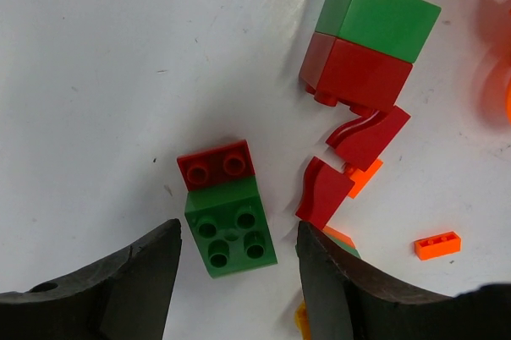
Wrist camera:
[request] which one's farther from the fingertips, the green brick located at (230, 230) or the small orange plate located at (437, 245)?
[reply] small orange plate
[request] The green brick located at (230, 230) stays where it is. Does the small red brick located at (217, 167) need to move up or down in the image to get there?
[reply] down
[request] Pretend the robot grabs the small red brick located at (217, 167) and brings it to the small orange plate located at (437, 245). Does the gripper carry it left or right in the frame?
[reply] right
[request] do the fingertips undershoot the small red brick located at (217, 167) when the gripper goes 1.5 inches forward? Write 1 for yes and 0 for no.
[reply] 0
